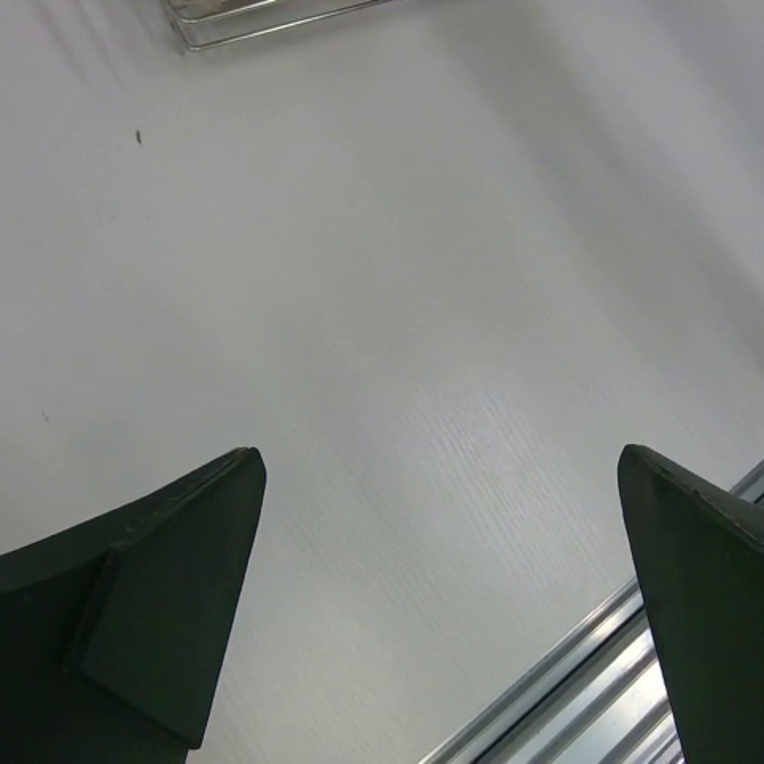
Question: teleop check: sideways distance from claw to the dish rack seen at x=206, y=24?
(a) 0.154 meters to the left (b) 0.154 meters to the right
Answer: a

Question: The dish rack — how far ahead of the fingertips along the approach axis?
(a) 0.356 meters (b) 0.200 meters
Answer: a

